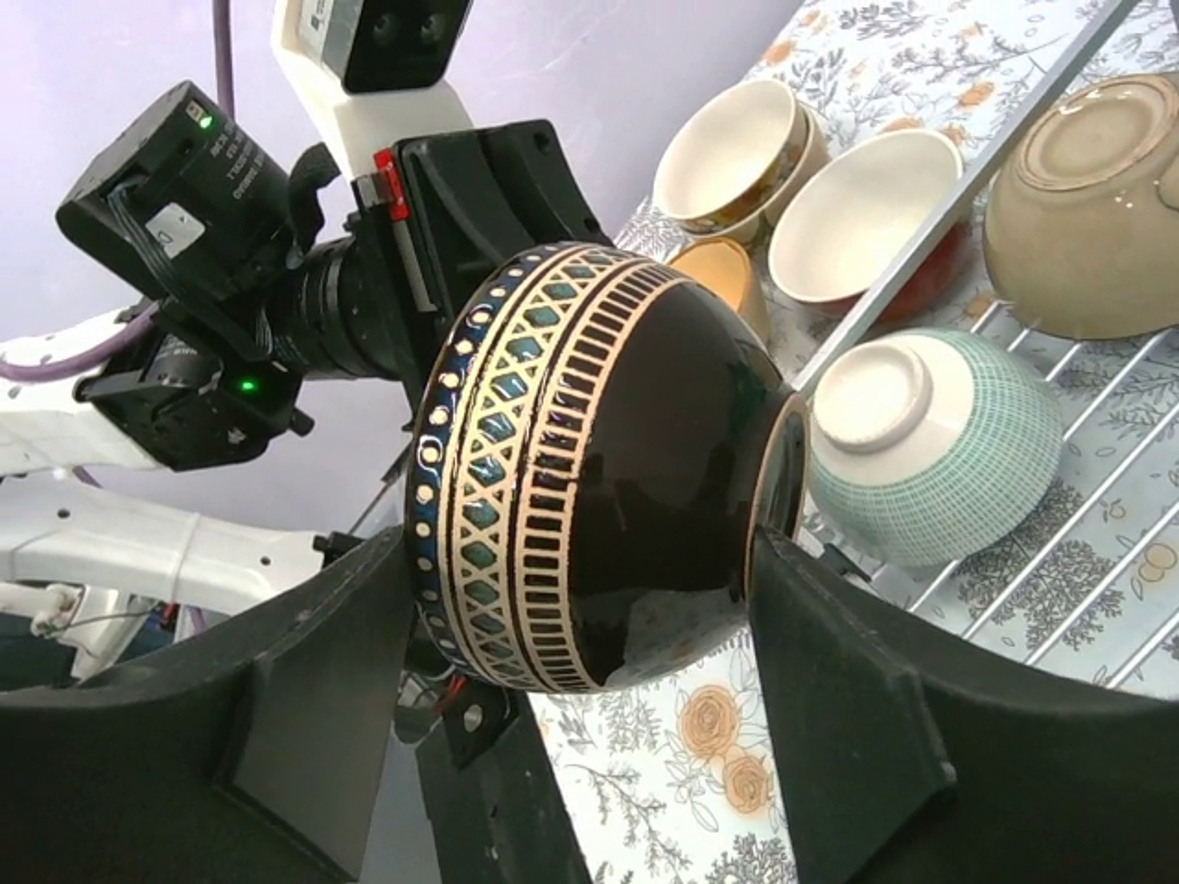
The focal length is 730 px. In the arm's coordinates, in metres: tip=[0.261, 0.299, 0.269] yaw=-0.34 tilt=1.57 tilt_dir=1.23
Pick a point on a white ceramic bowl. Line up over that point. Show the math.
White ceramic bowl: pixel (934, 424)
Going straight down, the gripper lands at: (583, 543)
Offset right in the image ~ 0.041 m
Offset up in the image ~ 0.108 m
Image right, in the arm's axes = (cos(yaw), sin(yaw)) = (cos(-0.34), sin(-0.34)) = (0.943, -0.333)
Image up, in the arm's axes = (-sin(yaw), cos(yaw)) = (0.333, 0.943)
Move = offset right * image right + offset up * image up = 0.041 * (0.943, -0.333) + 0.108 * (0.333, 0.943) = (0.075, 0.088) m
New position = tip + move = (0.261, 0.299) + (0.075, 0.088) = (0.336, 0.387) m
Length of the move = sqrt(0.075**2 + 0.088**2) = 0.116 m
Lined up before the move (within 0.02 m)? 0.116 >= 0.02, so no
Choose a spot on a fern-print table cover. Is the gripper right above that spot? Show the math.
Fern-print table cover: pixel (665, 765)
Going straight down, the gripper lands at: (583, 543)
Offset right in the image ~ -0.177 m, ignoring height (the point only appears right of the landing spot because of the viewpoint)
Offset up in the image ~ 0.045 m, ignoring height (the point only appears below the landing spot because of the viewpoint)
Image right, in the arm's axes = (cos(yaw), sin(yaw)) = (cos(-0.34), sin(-0.34)) = (0.943, -0.333)
Image up, in the arm's axes = (-sin(yaw), cos(yaw)) = (0.333, 0.943)
Move = offset right * image right + offset up * image up = -0.177 * (0.943, -0.333) + 0.045 * (0.333, 0.943) = (-0.152, 0.101) m
New position = tip + move = (0.261, 0.299) + (-0.152, 0.101) = (0.109, 0.400) m
Length of the move = sqrt((-0.152)**2 + 0.101**2) = 0.182 m
Lined up (within 0.02 m)? 0.182 >= 0.02, so no
